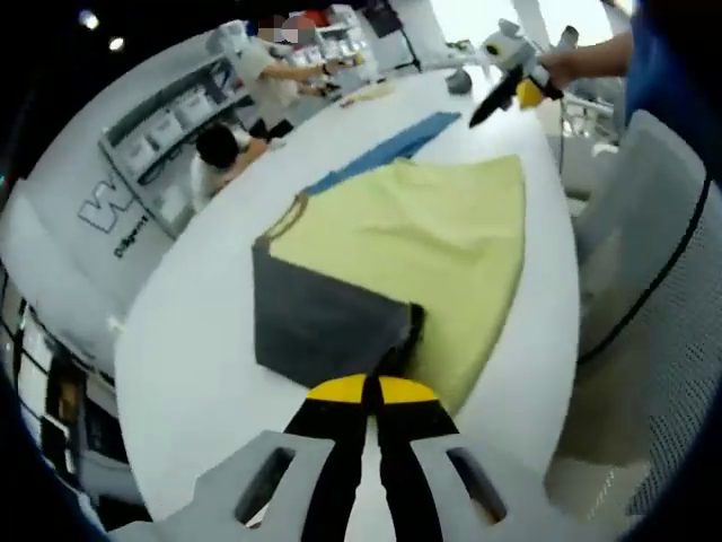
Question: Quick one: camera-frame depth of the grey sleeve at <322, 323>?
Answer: 10.0 inches

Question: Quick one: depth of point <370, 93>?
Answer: 44.6 inches

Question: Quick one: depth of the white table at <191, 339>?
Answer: 13.0 inches

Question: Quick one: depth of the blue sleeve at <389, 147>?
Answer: 18.9 inches

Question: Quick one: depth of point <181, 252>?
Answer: 25.9 inches

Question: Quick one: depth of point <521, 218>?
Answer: 9.4 inches

